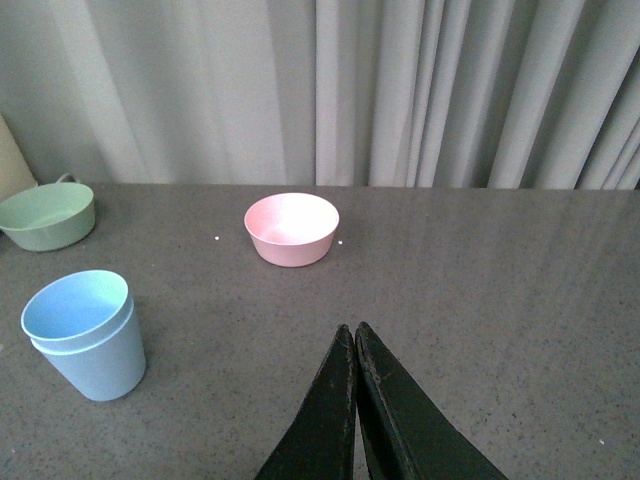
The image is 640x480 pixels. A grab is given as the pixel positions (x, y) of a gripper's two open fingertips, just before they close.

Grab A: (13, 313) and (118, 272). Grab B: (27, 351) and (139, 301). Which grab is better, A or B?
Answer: B

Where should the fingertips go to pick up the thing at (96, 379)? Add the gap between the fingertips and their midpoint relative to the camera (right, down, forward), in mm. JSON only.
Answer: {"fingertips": [[27, 356], [143, 304]], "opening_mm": 90, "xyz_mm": [-191, 69, 326]}

